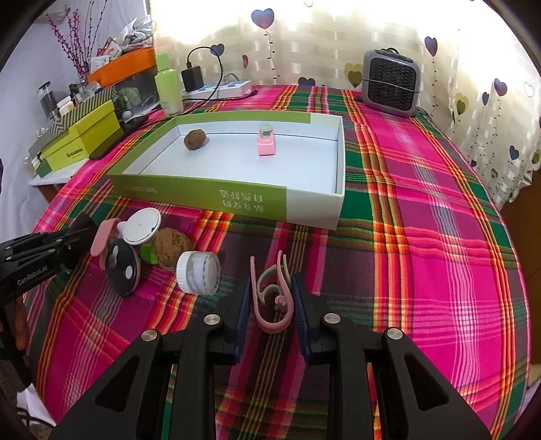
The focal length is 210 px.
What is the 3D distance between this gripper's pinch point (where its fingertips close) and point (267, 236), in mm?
39

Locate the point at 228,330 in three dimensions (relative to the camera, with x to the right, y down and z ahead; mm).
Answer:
(-16, 41, 74)

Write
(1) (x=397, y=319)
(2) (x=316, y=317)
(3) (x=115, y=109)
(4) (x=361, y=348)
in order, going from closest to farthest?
(4) (x=361, y=348) → (2) (x=316, y=317) → (1) (x=397, y=319) → (3) (x=115, y=109)

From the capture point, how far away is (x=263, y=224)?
160 mm

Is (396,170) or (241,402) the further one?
(396,170)

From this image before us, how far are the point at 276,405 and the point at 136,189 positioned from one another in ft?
0.715

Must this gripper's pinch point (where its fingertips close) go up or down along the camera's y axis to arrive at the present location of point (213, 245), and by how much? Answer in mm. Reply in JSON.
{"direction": "up", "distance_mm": 22}

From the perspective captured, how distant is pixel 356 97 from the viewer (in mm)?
381

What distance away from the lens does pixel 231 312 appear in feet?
0.274

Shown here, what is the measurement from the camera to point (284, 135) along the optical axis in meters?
0.249

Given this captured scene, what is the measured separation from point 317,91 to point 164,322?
0.527 m

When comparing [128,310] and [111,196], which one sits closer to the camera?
[128,310]

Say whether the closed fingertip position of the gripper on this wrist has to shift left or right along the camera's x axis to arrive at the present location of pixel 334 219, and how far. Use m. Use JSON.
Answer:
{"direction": "right", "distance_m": 0.045}

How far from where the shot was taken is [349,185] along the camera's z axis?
0.184 metres

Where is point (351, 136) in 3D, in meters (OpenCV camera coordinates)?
(0.112, -0.123, 0.249)

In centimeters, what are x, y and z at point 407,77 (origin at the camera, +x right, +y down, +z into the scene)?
(25.8, -27.9, 24.3)

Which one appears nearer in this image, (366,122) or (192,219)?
(192,219)

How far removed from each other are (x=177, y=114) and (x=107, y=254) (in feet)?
1.217

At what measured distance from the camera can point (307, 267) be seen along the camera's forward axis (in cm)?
13.6

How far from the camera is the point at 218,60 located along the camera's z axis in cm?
47.5

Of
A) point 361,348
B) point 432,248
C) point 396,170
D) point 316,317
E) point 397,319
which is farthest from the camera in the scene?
point 396,170

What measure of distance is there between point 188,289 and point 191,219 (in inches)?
2.96

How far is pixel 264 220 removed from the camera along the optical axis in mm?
163

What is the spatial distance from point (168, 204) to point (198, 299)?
0.107 metres

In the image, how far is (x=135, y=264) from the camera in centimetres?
12.3

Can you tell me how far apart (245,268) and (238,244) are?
0.067ft

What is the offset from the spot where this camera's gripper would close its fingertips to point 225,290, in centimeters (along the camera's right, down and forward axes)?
(-2.9, 0.5, 0.1)
